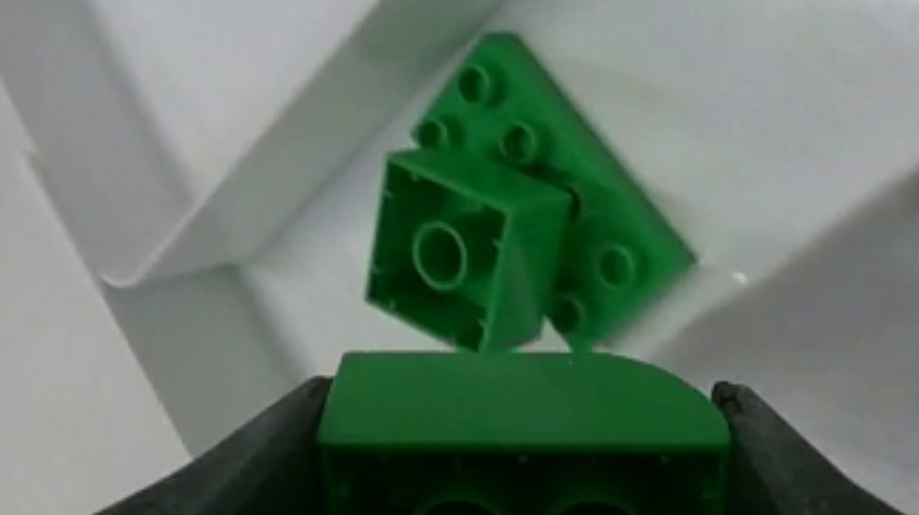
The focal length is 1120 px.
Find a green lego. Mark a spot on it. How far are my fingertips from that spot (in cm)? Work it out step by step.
Where the fingertips would meet: at (526, 409), depth ~ 14.9 cm
Green lego: at (524, 502), depth ~ 13.1 cm
Ahead = object depth - fingertip depth = 13.1 - 14.9 = -1.8 cm
Right of the fingertips ~ 0.0 cm
Down from the fingertips ~ 0.9 cm
Distance = sqrt(ahead**2 + right**2 + down**2) = sqrt((-1.8)**2 + 0.0**2 + 0.9**2) = 2.0 cm
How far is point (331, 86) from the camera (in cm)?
22.9
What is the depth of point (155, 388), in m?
0.266
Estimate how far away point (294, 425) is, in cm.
12.5
